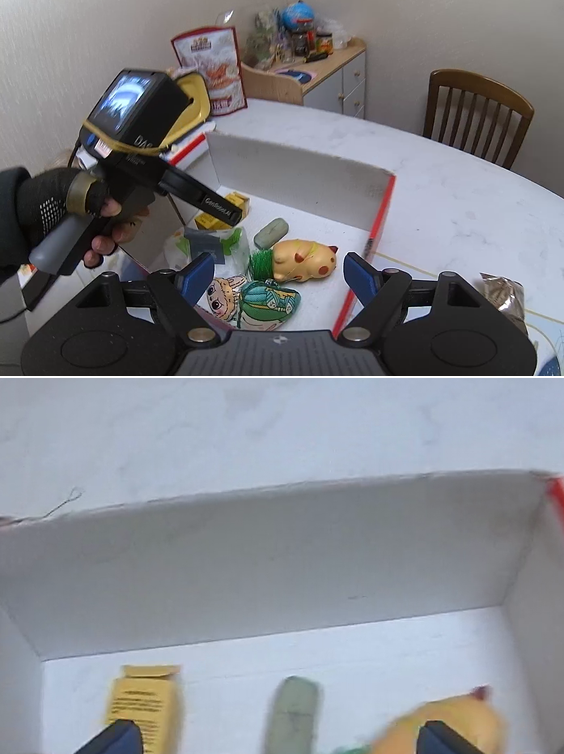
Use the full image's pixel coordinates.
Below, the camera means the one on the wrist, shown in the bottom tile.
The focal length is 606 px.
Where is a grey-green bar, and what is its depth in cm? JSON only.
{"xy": [293, 724], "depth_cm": 29.1}
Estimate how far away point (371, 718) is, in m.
0.307
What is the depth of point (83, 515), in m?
0.251
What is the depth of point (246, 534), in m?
0.273
